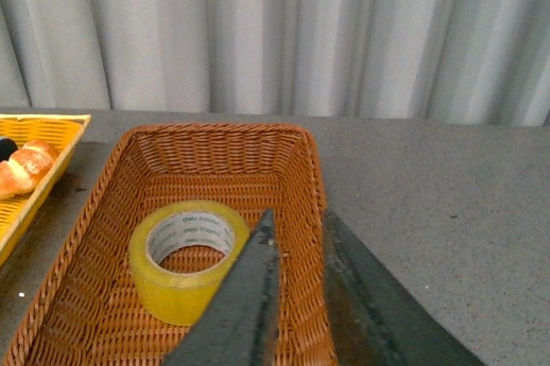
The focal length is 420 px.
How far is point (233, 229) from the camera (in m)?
0.40
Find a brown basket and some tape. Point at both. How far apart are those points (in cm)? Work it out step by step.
Brown basket: at (86, 323), depth ≈ 35.9 cm
Tape: at (175, 298), depth ≈ 34.4 cm
Difference in the image plane ≈ 8.4 cm
Depth difference = 35.9 - 34.4 = 1.5 cm
Total distance = sqrt(difference in the image plane^2 + depth difference^2) = sqrt(8.4^2 + 1.5^2) = 8.5 cm
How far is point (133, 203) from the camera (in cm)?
49.2
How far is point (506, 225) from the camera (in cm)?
49.4
